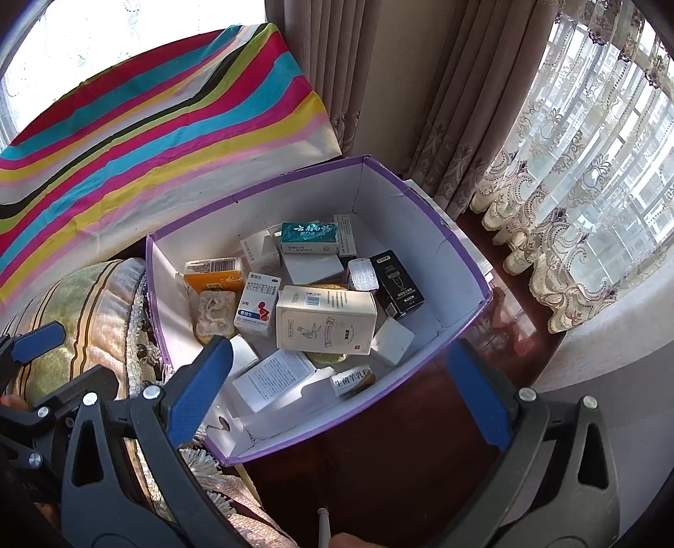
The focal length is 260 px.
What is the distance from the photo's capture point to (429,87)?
0.75m

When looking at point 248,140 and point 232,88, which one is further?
point 232,88

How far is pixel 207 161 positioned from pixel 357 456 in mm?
844

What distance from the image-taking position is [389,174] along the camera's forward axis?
311 millimetres

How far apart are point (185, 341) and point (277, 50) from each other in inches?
18.58

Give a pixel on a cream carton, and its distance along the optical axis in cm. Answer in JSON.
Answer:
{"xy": [326, 320], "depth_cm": 24.1}

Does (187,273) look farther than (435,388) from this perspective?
No

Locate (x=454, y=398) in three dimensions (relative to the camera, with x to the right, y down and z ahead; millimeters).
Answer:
(394, 474, 752)

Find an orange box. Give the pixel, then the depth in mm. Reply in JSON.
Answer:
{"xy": [215, 274], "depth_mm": 281}

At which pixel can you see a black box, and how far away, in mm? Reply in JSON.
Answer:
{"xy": [398, 282], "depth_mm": 316}

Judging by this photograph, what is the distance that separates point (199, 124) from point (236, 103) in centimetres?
8.4

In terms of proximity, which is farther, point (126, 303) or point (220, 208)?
point (220, 208)

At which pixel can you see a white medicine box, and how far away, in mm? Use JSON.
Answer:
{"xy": [257, 310], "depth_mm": 277}

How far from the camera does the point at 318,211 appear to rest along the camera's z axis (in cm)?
37.5

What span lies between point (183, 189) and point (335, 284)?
0.755ft

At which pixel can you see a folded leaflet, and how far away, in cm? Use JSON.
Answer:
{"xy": [274, 379], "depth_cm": 24.5}

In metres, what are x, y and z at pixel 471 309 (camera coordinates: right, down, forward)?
(0.152, 0.054, 0.272)

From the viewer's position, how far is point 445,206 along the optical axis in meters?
0.98

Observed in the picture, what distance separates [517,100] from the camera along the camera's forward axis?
524mm

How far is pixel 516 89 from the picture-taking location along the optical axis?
49.9 centimetres

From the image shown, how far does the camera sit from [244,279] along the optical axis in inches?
12.16

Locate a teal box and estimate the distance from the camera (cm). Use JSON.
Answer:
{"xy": [309, 235], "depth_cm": 31.5}

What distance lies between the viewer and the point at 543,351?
2.698ft
